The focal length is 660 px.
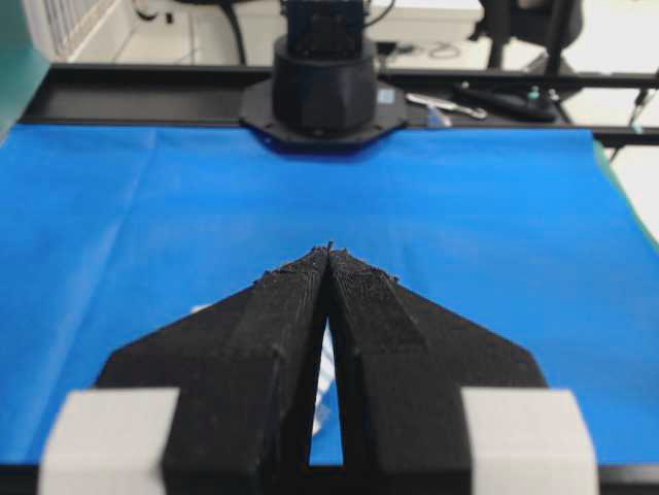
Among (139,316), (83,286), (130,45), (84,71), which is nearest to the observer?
(139,316)

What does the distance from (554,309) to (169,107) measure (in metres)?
0.793

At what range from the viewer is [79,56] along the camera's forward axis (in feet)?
7.920

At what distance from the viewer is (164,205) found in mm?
663

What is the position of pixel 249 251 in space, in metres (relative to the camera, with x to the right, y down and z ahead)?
(-0.063, 0.007, 0.607)

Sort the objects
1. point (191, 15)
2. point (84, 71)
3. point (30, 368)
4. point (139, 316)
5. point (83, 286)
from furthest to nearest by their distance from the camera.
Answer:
point (191, 15) > point (84, 71) > point (83, 286) > point (139, 316) > point (30, 368)

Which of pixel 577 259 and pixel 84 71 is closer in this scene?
pixel 577 259

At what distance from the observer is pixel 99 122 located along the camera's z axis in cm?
79.9

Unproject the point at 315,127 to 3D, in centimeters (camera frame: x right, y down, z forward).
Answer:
(-0.3, -13.5, 76.3)

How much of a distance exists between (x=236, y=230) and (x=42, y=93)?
423mm

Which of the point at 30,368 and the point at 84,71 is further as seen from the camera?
the point at 84,71

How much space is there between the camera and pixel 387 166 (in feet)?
2.399

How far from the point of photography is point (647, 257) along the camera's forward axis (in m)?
0.608

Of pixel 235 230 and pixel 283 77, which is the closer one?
pixel 235 230

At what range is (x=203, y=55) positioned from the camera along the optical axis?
151.1 centimetres

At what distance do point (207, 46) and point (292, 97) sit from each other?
0.821m

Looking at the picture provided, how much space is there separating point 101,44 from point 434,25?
1676 mm

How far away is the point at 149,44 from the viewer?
2723 millimetres

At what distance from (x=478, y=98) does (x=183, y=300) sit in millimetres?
800

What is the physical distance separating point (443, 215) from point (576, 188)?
16.0 centimetres

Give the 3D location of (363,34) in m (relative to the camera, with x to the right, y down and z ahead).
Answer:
(0.052, -0.237, 0.745)

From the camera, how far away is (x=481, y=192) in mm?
692

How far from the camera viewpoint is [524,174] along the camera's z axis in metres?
0.721
